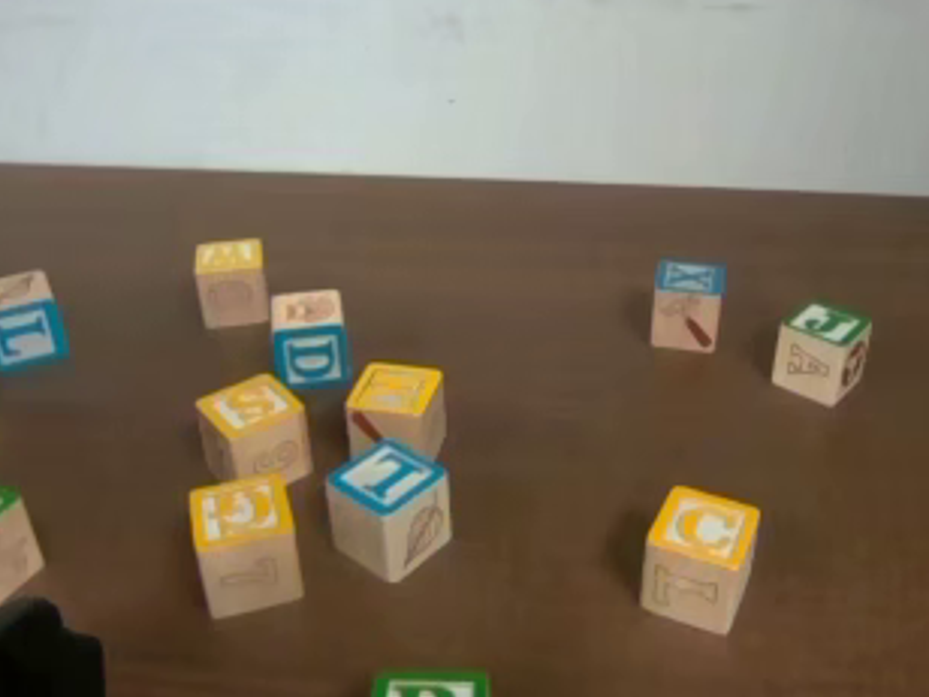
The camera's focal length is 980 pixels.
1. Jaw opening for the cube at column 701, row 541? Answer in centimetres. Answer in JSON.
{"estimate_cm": 3.3}
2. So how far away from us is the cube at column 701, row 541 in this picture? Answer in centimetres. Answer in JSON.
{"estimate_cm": 30.5}
